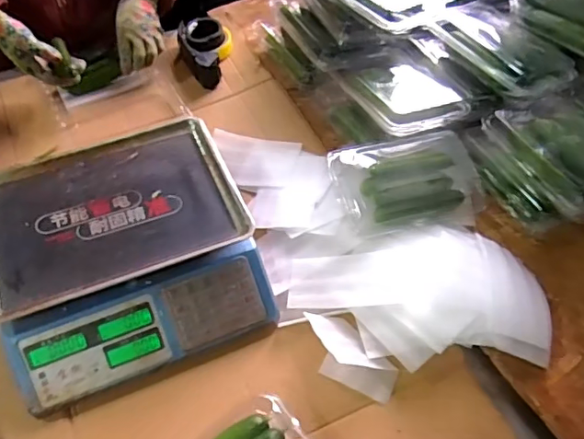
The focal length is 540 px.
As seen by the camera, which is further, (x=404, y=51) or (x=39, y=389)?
(x=404, y=51)

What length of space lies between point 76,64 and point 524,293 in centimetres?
77.3

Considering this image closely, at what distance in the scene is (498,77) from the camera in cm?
81.5

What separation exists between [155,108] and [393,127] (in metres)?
0.47

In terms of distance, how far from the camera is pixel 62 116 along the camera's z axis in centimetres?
96.2

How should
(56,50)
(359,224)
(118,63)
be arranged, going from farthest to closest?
(118,63)
(56,50)
(359,224)

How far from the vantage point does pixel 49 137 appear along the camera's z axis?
0.93 meters

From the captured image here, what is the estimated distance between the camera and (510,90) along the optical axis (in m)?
0.80

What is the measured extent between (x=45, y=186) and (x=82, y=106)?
30.5cm

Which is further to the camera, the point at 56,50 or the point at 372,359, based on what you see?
the point at 56,50

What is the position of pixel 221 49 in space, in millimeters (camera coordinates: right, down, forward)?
(-138, -329, 1065)

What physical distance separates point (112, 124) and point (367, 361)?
0.63 m

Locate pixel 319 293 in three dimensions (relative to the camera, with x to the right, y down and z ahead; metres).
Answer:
(0.037, 0.100, 0.729)

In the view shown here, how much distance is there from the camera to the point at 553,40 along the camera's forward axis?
2.921 feet

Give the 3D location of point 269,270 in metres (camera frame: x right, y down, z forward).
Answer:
(-0.031, 0.071, 0.753)

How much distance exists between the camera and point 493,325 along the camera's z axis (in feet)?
2.11

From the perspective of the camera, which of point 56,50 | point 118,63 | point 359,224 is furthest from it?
point 118,63

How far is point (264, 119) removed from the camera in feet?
3.18

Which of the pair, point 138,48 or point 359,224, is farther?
point 138,48

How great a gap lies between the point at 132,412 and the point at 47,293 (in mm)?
179

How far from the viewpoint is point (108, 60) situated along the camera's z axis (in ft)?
3.29

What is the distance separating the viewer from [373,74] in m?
0.90

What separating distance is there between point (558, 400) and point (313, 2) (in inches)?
28.49
